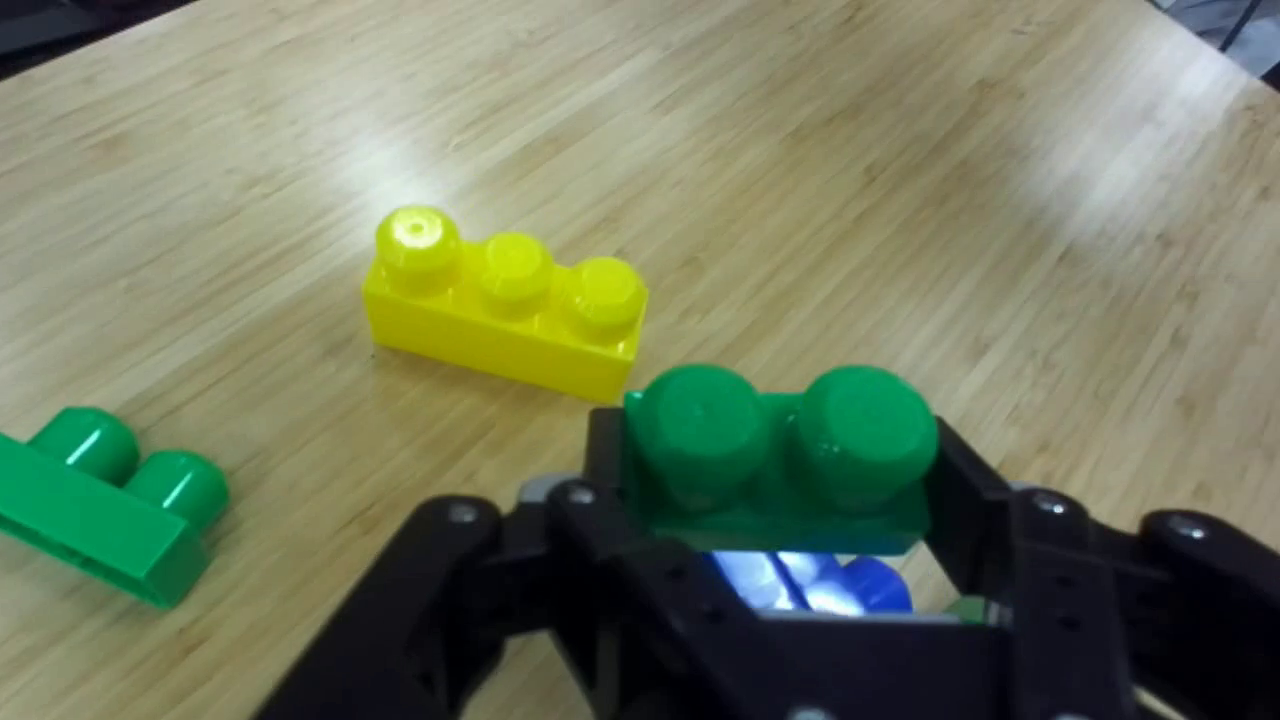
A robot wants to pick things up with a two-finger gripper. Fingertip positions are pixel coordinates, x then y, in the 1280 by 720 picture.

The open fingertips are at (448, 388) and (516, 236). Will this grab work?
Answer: Yes

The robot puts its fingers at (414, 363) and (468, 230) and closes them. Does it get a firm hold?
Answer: Yes

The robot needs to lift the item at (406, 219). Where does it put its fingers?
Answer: [[455, 390], [568, 240]]

